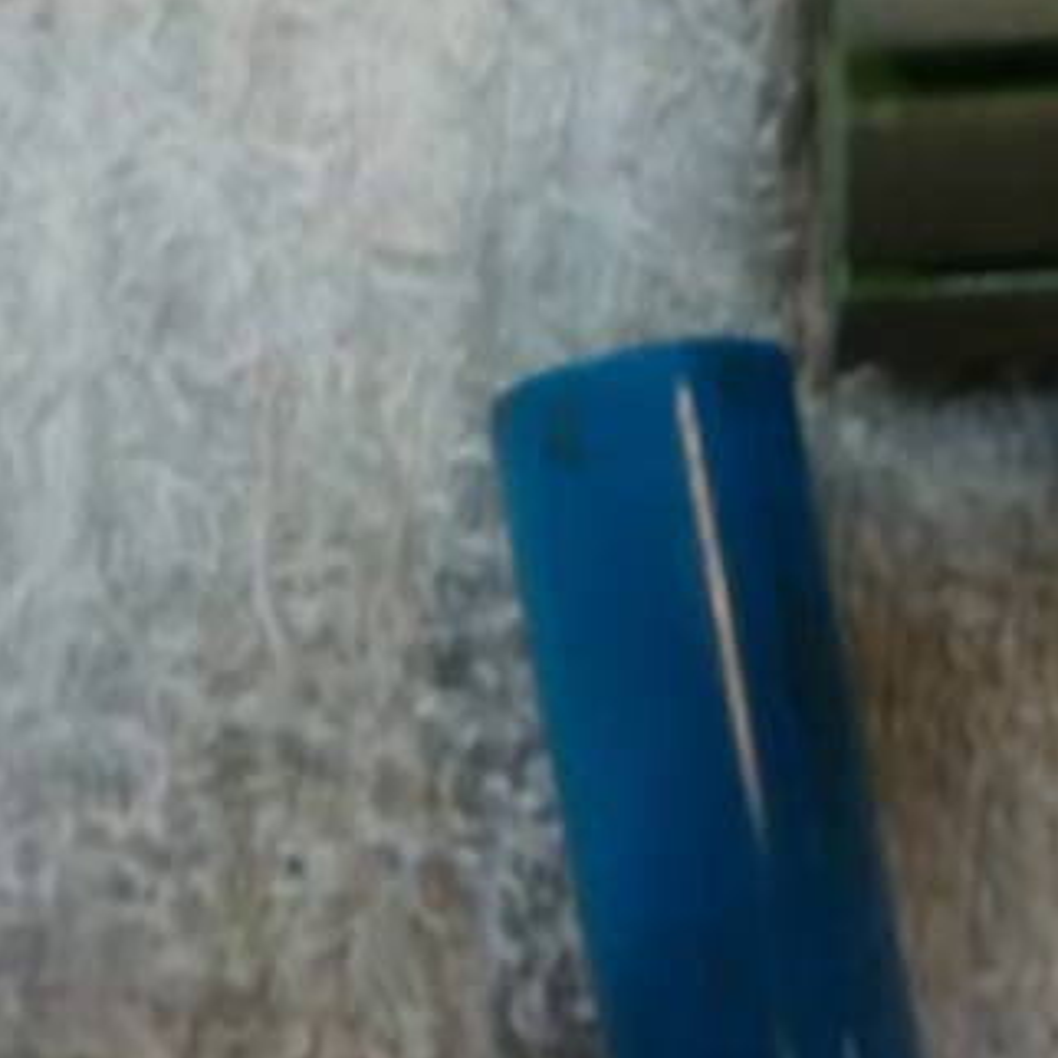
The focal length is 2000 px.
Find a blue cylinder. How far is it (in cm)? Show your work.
Location: (731, 885)
Endpoints: (594, 955), (884, 899)
Span in the image = √((884 − 594)² + (955 − 899)²) = 295 px
Physical span ≈ 1.7 cm
Distance = focal length × physical span / span in the image = 2000 × 1.7 / 295 = 11.5 cm
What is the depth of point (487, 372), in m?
0.125
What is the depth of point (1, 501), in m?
0.127
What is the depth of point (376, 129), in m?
0.126
